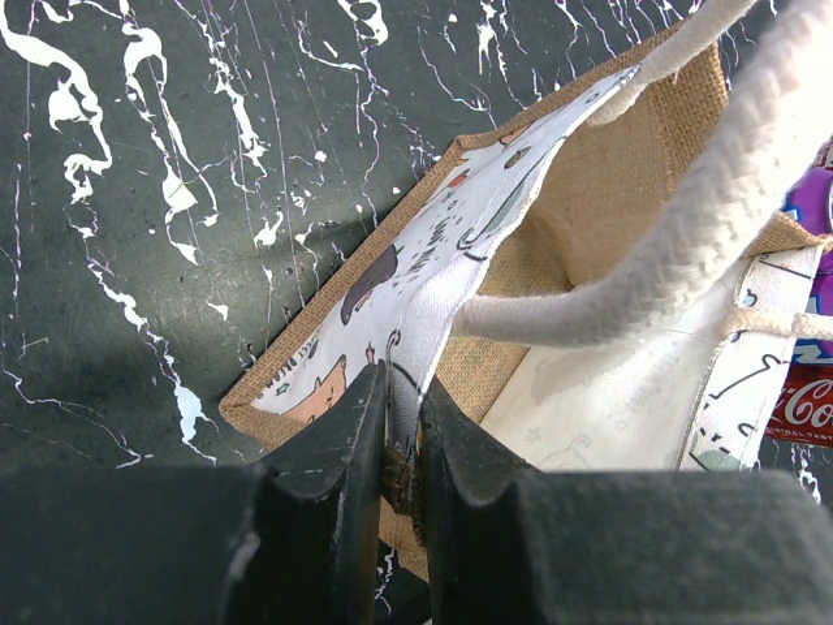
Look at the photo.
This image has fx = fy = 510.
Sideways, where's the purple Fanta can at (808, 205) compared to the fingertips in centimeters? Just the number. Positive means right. +24.3
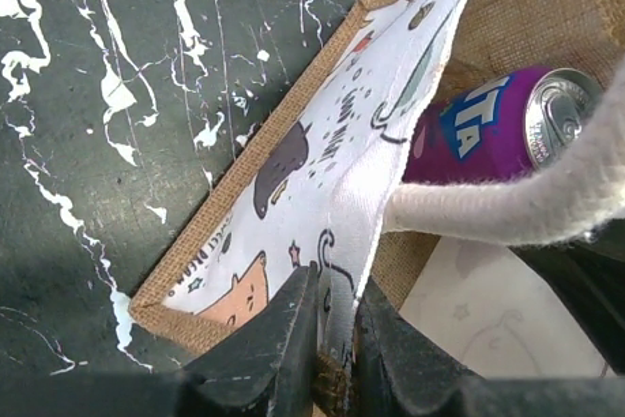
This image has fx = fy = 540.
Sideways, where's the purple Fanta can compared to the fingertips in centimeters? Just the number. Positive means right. +6.9
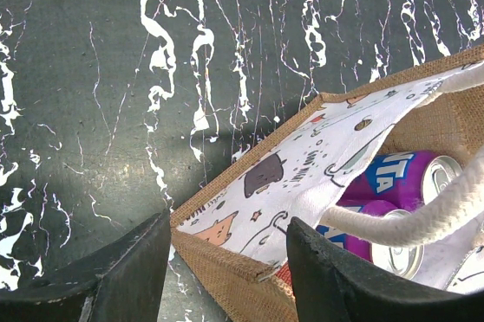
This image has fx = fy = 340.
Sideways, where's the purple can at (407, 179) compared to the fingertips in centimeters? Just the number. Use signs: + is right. +13.6
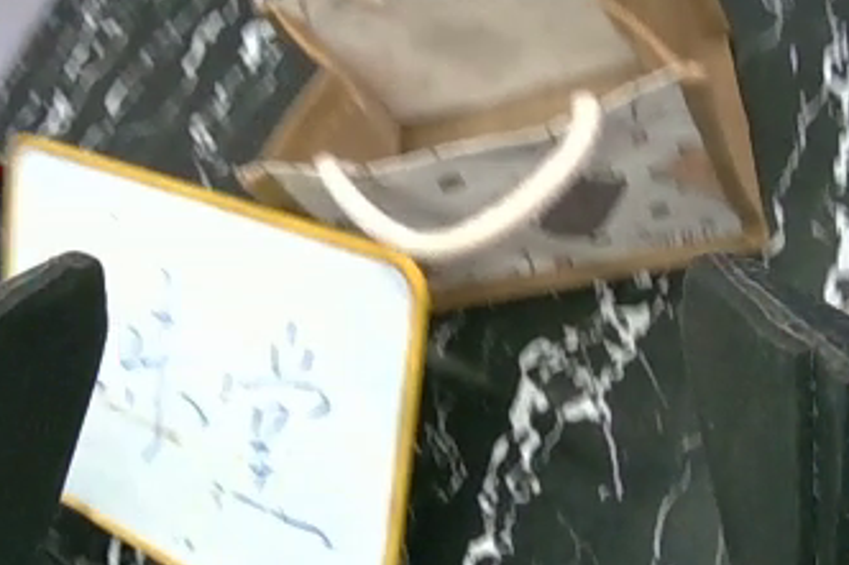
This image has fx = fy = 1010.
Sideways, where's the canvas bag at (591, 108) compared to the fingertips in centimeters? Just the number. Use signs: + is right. +6.2
